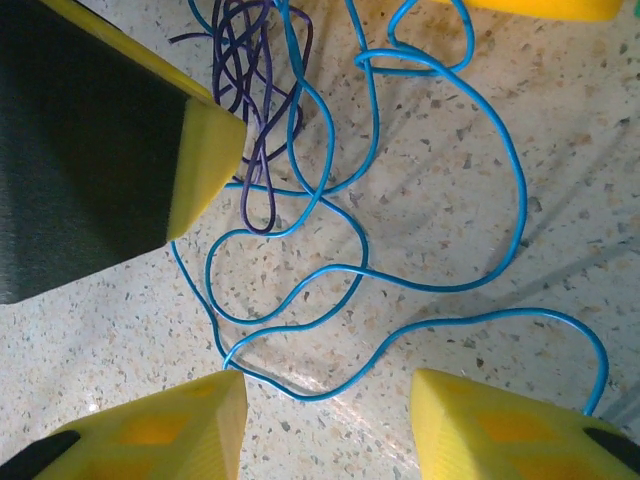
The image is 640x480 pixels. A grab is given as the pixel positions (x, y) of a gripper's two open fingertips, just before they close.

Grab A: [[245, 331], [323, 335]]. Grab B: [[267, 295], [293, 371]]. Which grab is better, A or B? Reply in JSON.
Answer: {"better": "B", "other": "too_narrow"}

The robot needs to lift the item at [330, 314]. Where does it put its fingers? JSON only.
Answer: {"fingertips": [[272, 293], [298, 370]]}

